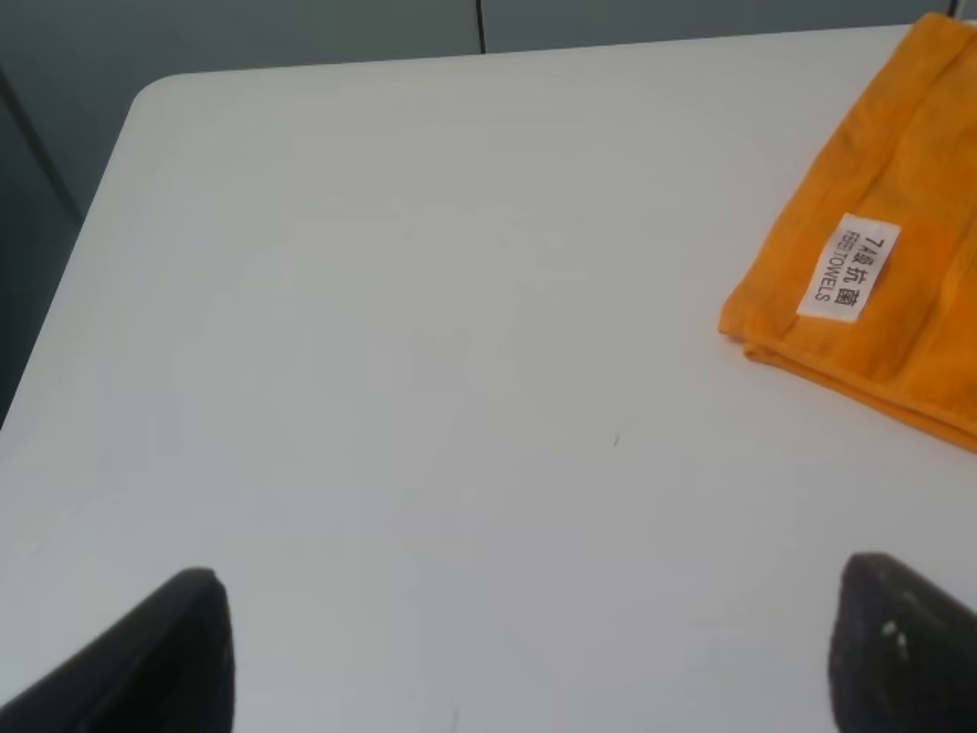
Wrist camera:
- the small white printed label near column 851, row 271 grasp width: 0.031 m
- camera range to the small white printed label near column 851, row 271: 0.507 m
